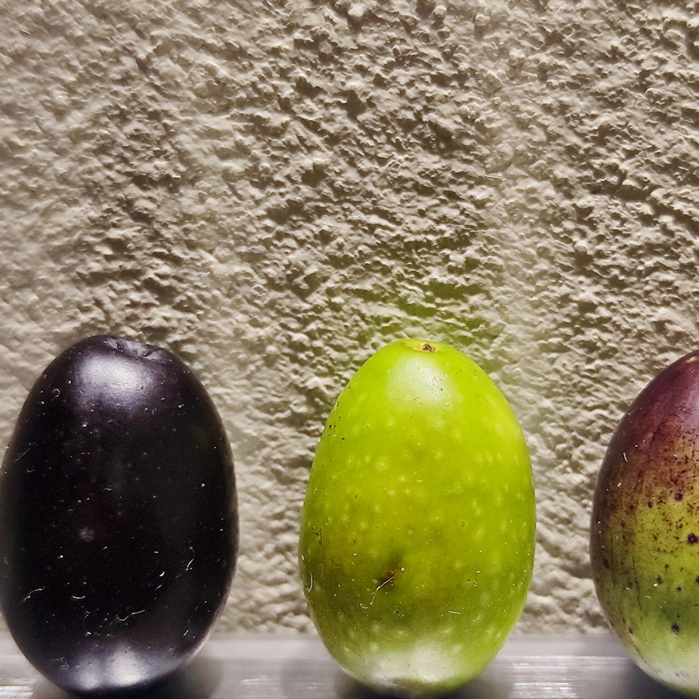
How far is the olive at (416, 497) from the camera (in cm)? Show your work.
Endpoints: (436, 343), (401, 697)
Real span ≈ 2.4 cm
Span in the image = √((436 − 401)² + (697 − 343)²) = 356 px
Focal length ≈ 730 px
Depth = focal length × real span / span in the image = 730 × 2.4 / 356 = 4.9 cm
